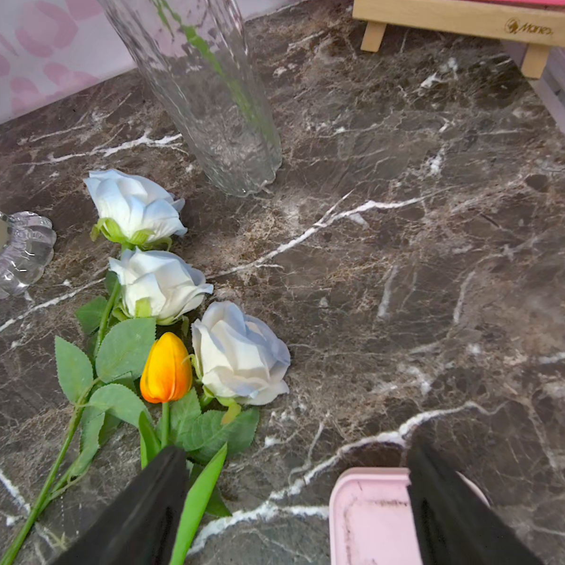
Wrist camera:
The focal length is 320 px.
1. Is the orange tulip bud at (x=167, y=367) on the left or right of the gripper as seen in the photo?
left
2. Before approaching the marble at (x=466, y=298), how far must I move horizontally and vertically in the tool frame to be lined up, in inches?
5.1 inches right, 1.1 inches down
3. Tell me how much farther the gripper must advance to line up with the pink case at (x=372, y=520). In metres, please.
0.043 metres
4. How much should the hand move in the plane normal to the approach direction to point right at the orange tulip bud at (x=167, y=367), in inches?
3.5 inches left, 2.4 inches down
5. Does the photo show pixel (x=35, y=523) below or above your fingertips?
below
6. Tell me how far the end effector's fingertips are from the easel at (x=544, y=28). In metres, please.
0.363 metres
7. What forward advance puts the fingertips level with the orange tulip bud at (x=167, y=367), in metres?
0.111 metres
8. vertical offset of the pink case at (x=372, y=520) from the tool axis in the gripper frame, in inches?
4.2 inches down
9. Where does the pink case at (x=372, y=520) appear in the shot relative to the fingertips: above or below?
below
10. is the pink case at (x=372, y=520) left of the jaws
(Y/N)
N
